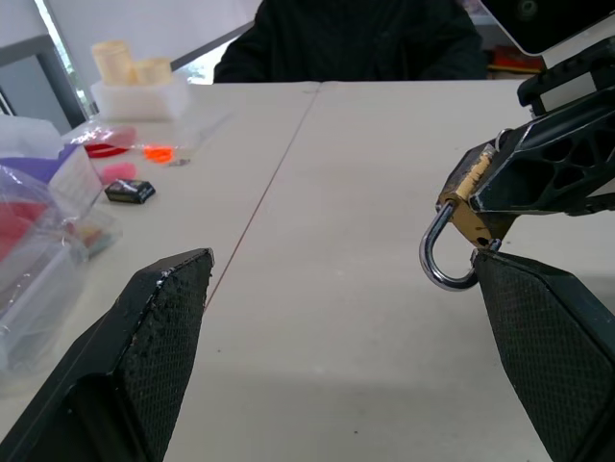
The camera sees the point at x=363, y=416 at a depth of 20.9 centimeters.
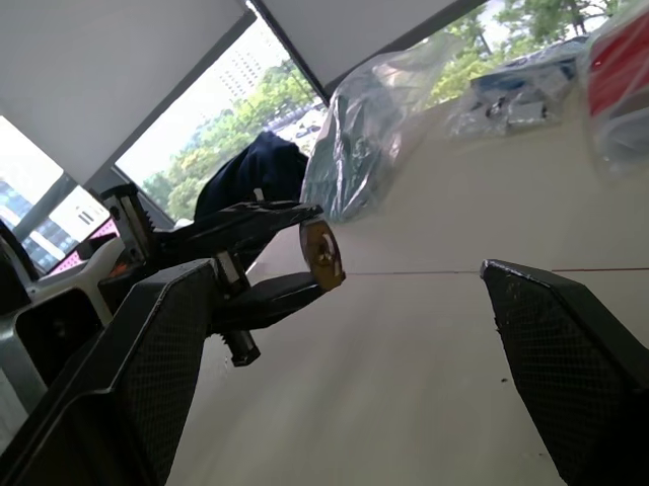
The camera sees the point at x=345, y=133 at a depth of 59.0 centimeters.
